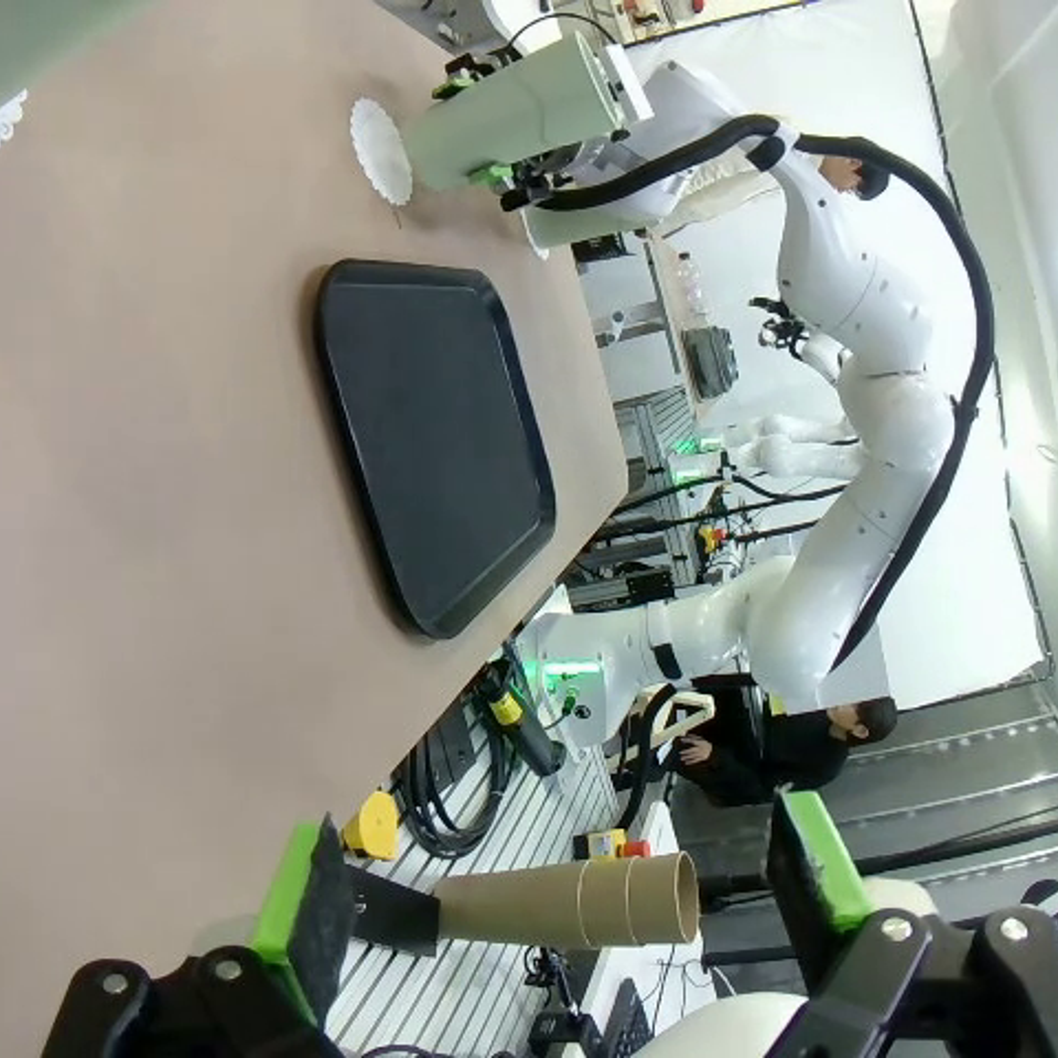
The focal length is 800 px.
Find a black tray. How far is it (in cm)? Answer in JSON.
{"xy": [415, 347], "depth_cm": 59.6}
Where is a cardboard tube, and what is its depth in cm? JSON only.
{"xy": [660, 880], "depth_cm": 64.7}
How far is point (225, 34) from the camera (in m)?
0.394
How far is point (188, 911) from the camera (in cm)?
27.5
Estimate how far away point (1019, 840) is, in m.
2.616
